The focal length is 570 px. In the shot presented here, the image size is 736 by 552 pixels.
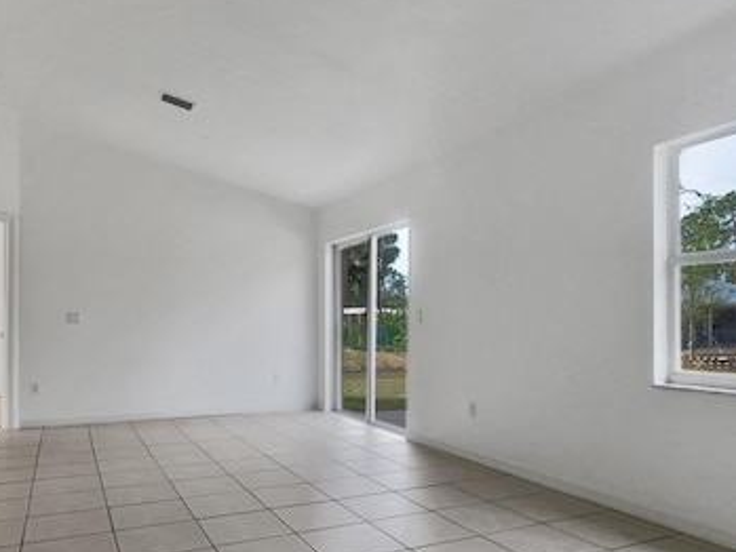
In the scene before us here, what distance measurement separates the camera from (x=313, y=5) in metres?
3.14

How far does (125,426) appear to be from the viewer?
5.50 meters

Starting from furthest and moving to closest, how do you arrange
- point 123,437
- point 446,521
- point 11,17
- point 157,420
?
1. point 157,420
2. point 123,437
3. point 11,17
4. point 446,521

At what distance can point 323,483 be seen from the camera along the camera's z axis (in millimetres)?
3607

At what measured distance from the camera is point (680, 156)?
3.19 metres

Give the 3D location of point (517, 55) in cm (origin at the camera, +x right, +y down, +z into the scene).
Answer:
(78, -115, 330)

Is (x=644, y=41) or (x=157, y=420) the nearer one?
(x=644, y=41)

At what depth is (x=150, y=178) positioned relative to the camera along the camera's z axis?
6171mm

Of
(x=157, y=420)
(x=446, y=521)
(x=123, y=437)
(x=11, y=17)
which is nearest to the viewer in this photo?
(x=446, y=521)

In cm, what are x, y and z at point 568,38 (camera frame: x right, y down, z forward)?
(98, -116, 310)

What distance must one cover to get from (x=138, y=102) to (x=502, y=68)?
299 centimetres

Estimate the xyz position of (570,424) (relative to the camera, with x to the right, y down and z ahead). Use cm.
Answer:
(122, 93, 350)

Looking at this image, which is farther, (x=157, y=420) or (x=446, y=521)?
(x=157, y=420)

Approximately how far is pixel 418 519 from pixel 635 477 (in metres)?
1.20

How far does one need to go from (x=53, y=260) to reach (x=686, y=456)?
18.2ft

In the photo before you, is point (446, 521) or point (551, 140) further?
point (551, 140)

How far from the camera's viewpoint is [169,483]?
3515 mm

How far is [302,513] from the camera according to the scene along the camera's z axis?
119 inches

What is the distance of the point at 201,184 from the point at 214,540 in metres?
4.66

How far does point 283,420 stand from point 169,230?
7.98ft

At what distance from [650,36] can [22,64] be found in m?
4.24

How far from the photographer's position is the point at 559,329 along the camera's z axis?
364 centimetres

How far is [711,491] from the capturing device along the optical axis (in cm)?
275
